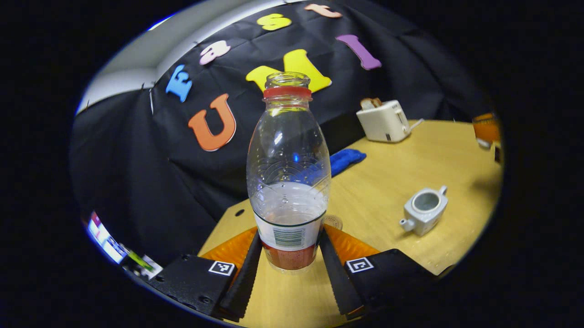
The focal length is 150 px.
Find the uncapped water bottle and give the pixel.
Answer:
(288, 181)

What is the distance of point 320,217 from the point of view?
0.100 m

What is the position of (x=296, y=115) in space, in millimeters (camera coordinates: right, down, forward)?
(3, -38, 88)

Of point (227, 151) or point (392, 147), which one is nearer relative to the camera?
point (392, 147)

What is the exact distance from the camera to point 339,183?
390mm

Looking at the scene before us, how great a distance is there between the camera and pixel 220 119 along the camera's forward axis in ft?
2.020

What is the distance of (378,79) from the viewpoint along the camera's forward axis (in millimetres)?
531

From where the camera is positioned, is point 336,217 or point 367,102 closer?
point 336,217

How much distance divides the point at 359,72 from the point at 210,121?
2.663 ft

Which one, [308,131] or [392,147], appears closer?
[308,131]

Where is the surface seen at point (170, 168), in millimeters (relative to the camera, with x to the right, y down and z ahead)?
(-714, 3, 649)

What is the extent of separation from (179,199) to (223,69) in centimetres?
84.6

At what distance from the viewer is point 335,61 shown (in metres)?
0.513

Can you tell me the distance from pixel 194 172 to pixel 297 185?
2.659 ft

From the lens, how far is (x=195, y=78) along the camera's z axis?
0.562 meters

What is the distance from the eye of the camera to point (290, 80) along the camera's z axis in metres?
0.082

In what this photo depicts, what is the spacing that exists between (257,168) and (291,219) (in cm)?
4.5

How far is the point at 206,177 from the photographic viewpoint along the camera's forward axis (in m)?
0.695
